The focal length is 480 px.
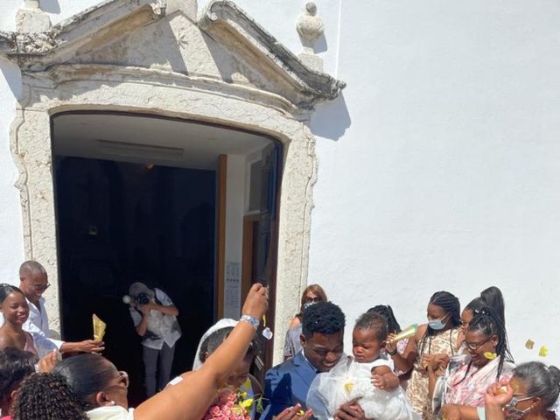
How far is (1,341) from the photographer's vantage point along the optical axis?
9.33 feet

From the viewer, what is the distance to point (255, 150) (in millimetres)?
6387

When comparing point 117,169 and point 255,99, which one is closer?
point 255,99

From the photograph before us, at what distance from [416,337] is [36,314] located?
2.92 m

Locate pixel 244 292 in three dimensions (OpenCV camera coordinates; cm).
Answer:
(-48, 112, 651)

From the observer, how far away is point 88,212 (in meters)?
8.99

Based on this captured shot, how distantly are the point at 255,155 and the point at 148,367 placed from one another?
9.76 feet

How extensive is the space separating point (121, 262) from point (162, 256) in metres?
0.78

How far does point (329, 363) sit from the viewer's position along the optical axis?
242 centimetres

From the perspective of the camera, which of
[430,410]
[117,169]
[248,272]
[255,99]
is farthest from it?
[117,169]

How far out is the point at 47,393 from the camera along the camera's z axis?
1.54 m

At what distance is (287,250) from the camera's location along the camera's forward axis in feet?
15.6

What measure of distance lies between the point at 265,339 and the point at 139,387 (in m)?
2.22

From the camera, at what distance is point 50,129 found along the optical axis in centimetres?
395

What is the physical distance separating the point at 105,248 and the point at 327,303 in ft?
24.3

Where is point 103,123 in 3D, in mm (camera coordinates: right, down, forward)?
(-1951, -953, 5309)

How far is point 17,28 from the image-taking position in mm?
3775

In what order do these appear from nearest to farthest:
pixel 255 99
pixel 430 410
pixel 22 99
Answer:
pixel 430 410
pixel 22 99
pixel 255 99

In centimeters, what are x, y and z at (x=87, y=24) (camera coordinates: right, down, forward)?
(-154, -147, 382)

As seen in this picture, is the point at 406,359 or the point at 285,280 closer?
the point at 406,359

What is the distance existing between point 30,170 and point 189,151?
330 cm

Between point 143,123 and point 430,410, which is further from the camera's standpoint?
point 143,123

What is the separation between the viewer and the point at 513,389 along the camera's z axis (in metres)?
2.23
